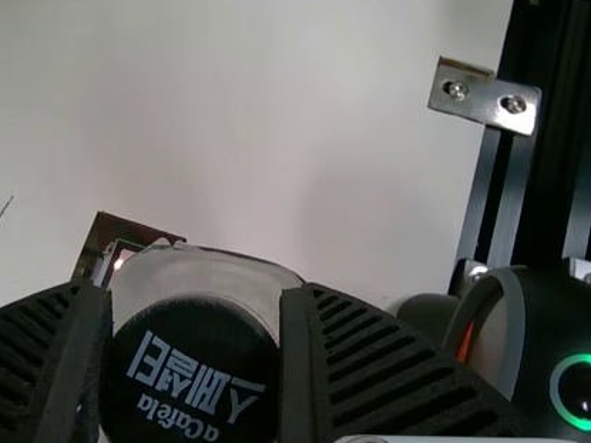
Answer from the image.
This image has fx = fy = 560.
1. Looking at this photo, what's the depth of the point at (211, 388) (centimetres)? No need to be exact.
Around 11 centimetres.
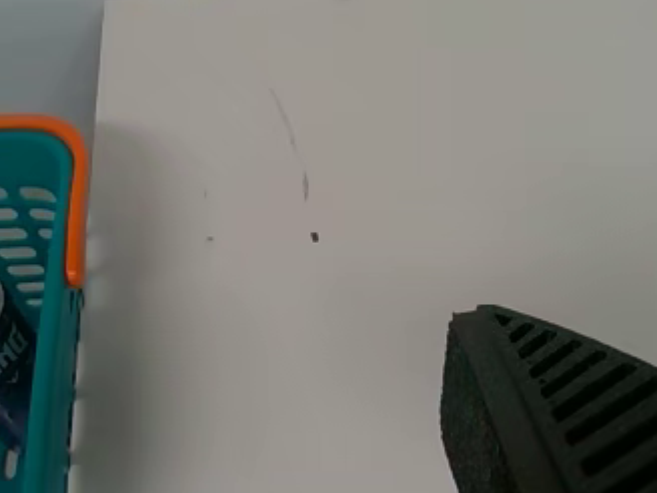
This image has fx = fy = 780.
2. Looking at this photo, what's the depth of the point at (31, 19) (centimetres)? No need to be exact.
Around 55 centimetres.
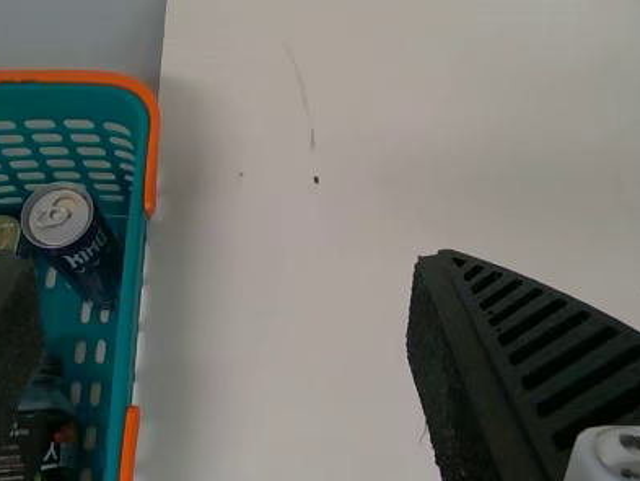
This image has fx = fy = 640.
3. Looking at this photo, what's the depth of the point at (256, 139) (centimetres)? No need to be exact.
Around 50 centimetres.
